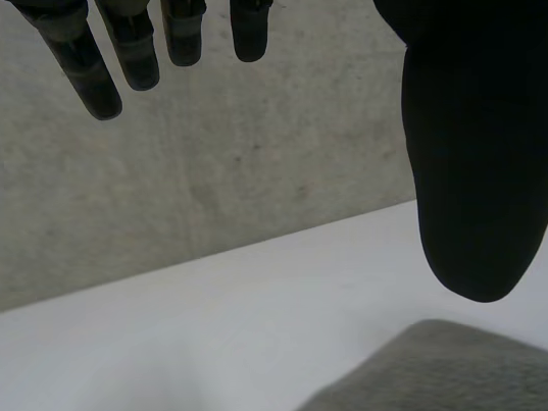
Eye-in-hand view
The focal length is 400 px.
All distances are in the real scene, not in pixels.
Input: How distant is pixel (x=322, y=56) from pixel (x=105, y=229)?
Output: 47 cm
Input: the depth at the towel at pixel (x=448, y=393)?
Output: 29 cm
Input: Which is nearer to the camera, would you say: pixel (x=75, y=106) or pixel (x=223, y=344)?
Output: pixel (x=223, y=344)
Input: In terms of depth, which comes first from the camera: pixel (x=322, y=56) or pixel (x=105, y=229)?
Output: pixel (x=105, y=229)
Input: What's the distance to pixel (x=432, y=408) from the camera position?
Output: 28 cm
Input: Depth check: which is nearer the camera, pixel (x=297, y=248) or pixel (x=463, y=350)?
Output: pixel (x=463, y=350)
Input: How far apart are the towel at pixel (x=448, y=393) and pixel (x=432, y=408) in real space, point to point?
Output: 2 cm
Input: I'd like to know the distance between pixel (x=463, y=350) and pixel (x=75, y=106).
Output: 57 cm
